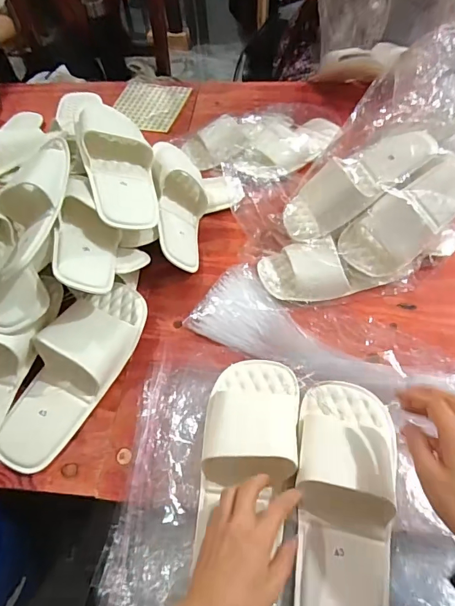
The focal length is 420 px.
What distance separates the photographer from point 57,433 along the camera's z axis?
52.7 centimetres

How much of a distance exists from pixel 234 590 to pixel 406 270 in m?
0.48

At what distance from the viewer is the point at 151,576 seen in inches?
17.12

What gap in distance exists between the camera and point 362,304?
0.62 m

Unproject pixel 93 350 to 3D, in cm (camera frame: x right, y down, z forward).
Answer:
(-17.2, 6.1, 54.3)

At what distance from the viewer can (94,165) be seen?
627 millimetres

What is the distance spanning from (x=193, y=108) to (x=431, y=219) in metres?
0.57

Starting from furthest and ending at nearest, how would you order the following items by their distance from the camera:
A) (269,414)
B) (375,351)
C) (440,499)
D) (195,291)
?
1. (195,291)
2. (375,351)
3. (269,414)
4. (440,499)

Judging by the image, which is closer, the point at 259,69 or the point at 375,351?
the point at 375,351

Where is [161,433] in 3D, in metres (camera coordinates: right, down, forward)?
(-0.082, 0.161, 0.517)

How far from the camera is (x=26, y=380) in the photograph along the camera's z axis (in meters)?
0.56

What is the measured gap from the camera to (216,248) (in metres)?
0.70

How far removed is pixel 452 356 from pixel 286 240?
0.28 metres

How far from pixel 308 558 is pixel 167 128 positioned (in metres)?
0.82

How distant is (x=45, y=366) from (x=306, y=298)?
0.38m

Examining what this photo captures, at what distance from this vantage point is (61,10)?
1179mm

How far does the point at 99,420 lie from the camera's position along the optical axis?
0.54 metres

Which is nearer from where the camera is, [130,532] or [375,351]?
[130,532]

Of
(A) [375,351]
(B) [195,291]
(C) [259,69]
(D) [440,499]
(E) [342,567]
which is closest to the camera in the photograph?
(D) [440,499]

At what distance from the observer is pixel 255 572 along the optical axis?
0.35 metres

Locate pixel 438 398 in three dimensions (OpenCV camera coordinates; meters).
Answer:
(0.203, 0.093, 0.408)

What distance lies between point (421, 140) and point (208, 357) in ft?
1.36

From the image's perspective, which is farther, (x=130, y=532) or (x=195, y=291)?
(x=195, y=291)
